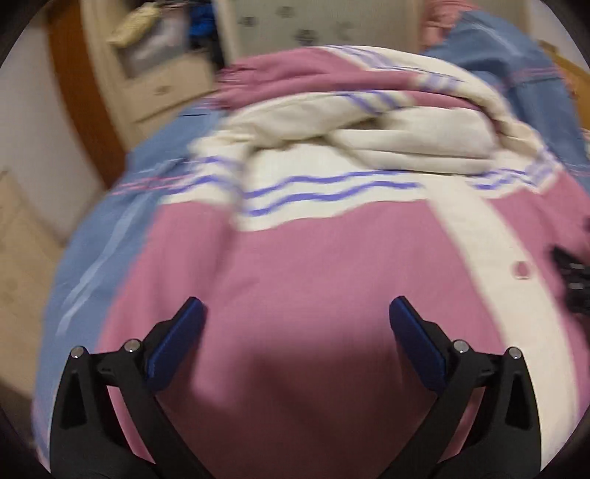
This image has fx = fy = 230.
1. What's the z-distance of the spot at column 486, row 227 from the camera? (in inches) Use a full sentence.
The spot at column 486, row 227 is at a depth of 4.5 in.
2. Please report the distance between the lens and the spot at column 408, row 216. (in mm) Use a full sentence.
The distance between the lens and the spot at column 408, row 216 is 124 mm.
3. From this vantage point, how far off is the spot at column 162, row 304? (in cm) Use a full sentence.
From where the picture was taken, the spot at column 162, row 304 is about 9.7 cm away.
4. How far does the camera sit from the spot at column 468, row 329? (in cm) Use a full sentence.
Measured from the camera, the spot at column 468, row 329 is 7.8 cm away.
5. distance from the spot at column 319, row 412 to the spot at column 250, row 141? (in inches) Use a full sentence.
In the real scene, the spot at column 319, row 412 and the spot at column 250, row 141 are separated by 8.2 in, point to point.
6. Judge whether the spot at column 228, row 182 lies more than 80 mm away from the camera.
yes
